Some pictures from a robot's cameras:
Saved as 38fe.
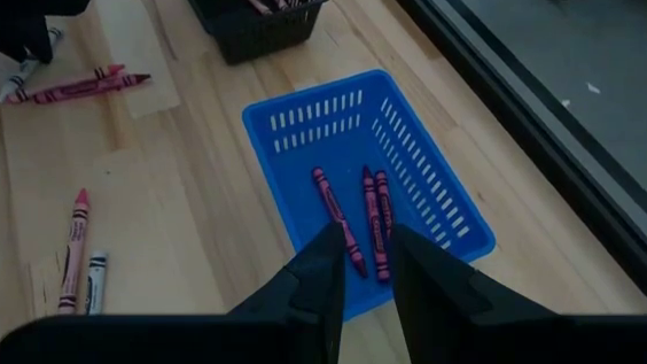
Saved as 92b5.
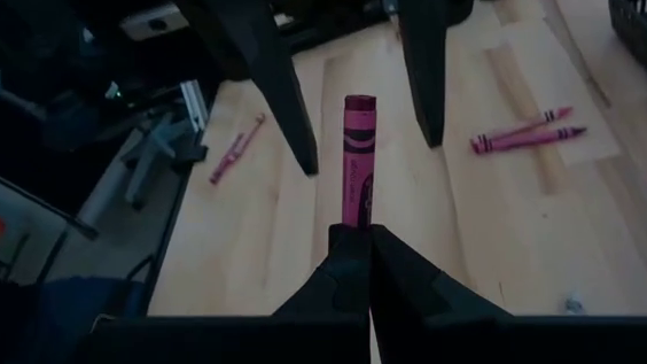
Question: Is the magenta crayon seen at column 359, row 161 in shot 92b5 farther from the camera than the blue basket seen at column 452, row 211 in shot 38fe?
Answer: No

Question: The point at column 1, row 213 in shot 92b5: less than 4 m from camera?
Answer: Yes

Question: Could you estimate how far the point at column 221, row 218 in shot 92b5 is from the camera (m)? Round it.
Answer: 0.45 m

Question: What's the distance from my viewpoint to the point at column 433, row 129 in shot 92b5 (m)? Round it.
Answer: 0.10 m

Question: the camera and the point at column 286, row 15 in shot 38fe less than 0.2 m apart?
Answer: No

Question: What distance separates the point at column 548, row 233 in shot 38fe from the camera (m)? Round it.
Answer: 0.29 m

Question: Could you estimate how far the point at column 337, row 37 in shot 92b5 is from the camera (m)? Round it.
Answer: 0.56 m

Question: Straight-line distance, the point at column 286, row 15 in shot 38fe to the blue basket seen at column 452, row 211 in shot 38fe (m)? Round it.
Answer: 0.21 m

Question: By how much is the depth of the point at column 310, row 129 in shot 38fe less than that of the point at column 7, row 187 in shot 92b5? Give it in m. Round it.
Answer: 1.70 m

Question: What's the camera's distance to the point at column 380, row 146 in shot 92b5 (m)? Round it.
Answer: 0.40 m

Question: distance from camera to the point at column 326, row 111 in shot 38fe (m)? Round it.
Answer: 0.29 m

